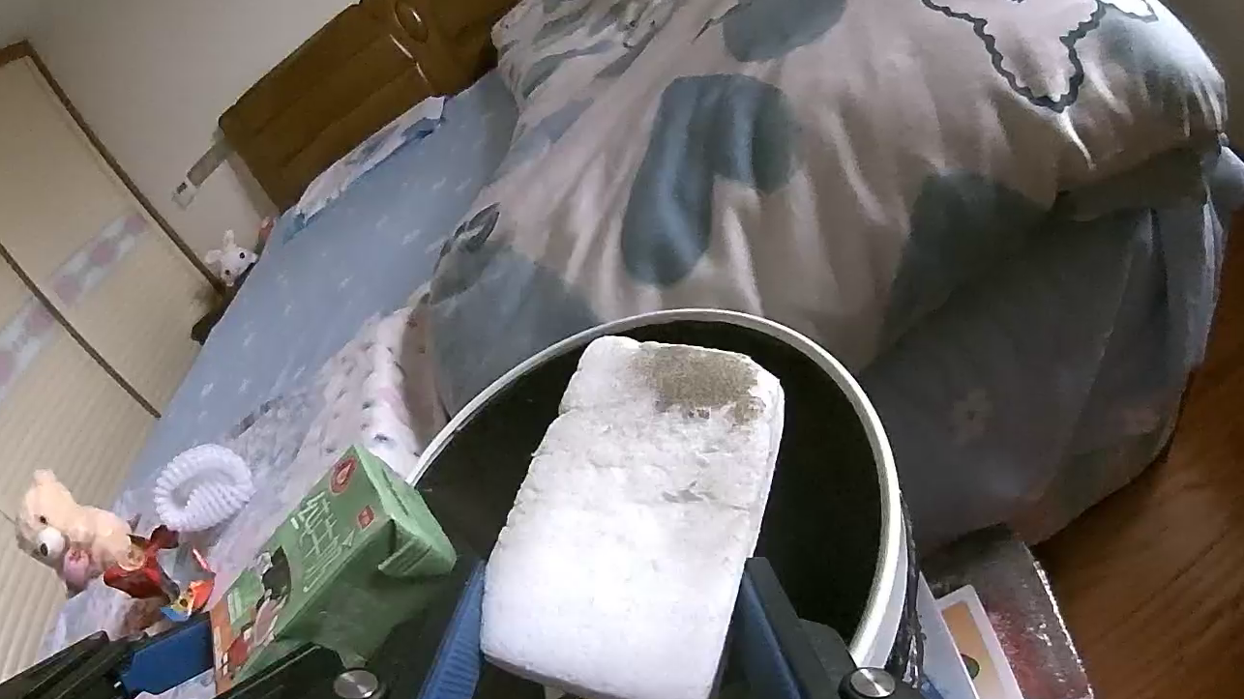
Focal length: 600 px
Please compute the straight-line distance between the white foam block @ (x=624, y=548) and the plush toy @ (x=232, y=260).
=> 249.8 cm.
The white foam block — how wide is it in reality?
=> 4.8 cm.
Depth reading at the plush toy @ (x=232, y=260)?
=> 199.0 cm.
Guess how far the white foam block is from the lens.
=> 10.9 cm.
